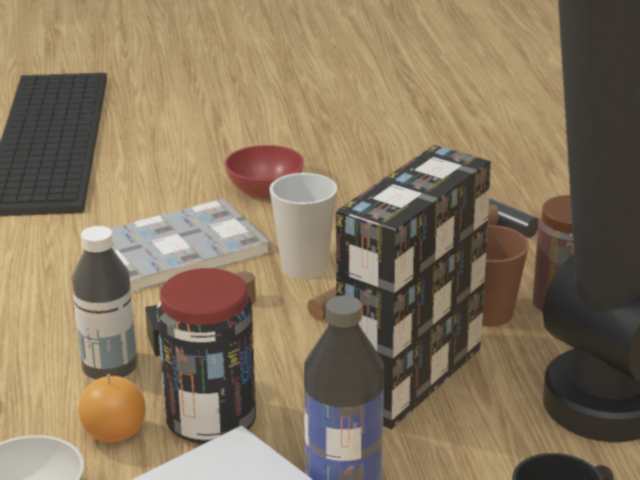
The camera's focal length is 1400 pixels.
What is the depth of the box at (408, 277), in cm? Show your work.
Real span ≈ 26.1 cm
Opposite edges: (400, 421), (415, 157)
Span in the image = sqrt((415 - 400)^2 + (421 - 157)^2) = 264 px
Distance = focal length * real span / span in the image = 1400 * 26.1 / 264 = 138.4 cm
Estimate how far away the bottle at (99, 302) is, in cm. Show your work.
Real span ≈ 5.6 cm
Opposite edges: (75, 305), (131, 299)
Span in the image = sqrt((131 - 75)^2 + (305 - 299)^2) = 56 px
Distance = focal length * real span / span in the image = 1400 * 5.6 / 56 = 140.0 cm
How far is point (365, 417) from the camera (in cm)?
121.0
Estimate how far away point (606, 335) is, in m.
1.301
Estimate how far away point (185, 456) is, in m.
1.274
